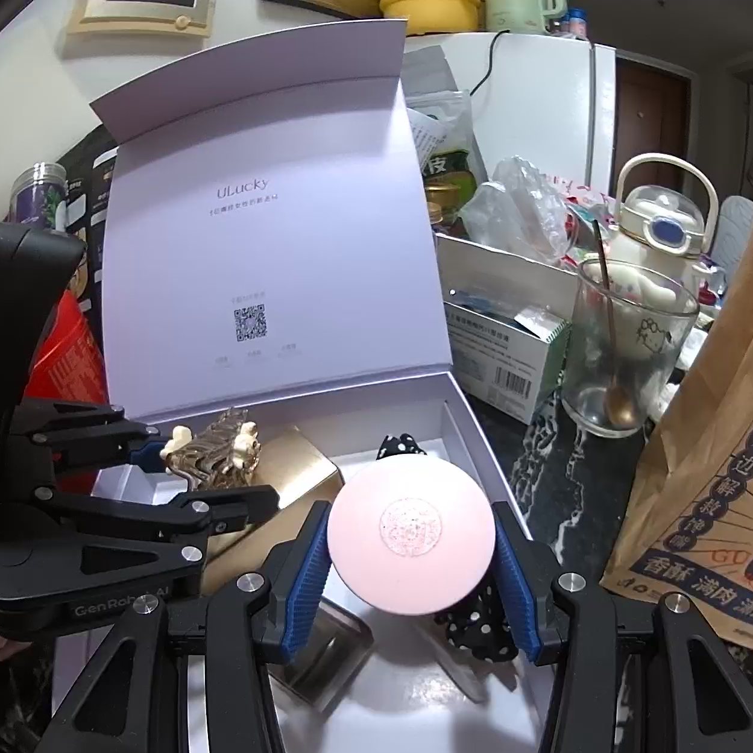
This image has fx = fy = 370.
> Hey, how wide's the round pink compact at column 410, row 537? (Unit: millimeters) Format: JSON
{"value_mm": 50}
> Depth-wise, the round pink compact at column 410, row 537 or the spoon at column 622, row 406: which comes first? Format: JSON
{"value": "round pink compact"}
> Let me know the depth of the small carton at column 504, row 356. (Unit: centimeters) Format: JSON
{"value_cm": 24.0}
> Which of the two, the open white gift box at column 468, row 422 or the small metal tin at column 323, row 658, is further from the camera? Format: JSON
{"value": "open white gift box"}
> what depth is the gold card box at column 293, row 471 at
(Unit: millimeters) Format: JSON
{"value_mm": 183}
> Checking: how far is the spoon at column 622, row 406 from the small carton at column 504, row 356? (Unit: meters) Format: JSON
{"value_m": 0.091}
